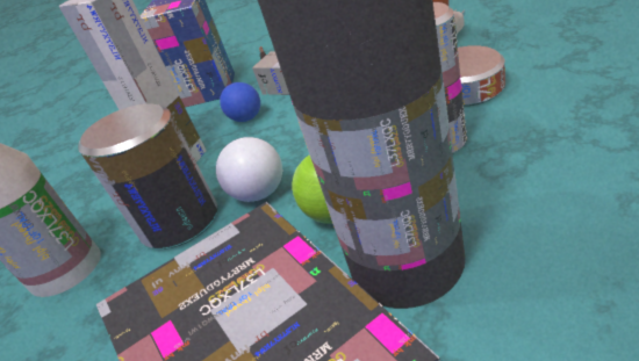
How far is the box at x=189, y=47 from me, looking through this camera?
65.0 centimetres.
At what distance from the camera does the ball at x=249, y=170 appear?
44.9 centimetres.
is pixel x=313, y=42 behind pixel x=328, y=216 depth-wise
No.
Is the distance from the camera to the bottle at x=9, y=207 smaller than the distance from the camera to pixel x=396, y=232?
No.
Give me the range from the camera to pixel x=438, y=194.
29.3 centimetres.
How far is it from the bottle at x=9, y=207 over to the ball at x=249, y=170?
17.6 centimetres.
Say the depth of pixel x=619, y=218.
34.7 centimetres.
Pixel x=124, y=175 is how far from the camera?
41.3 centimetres.
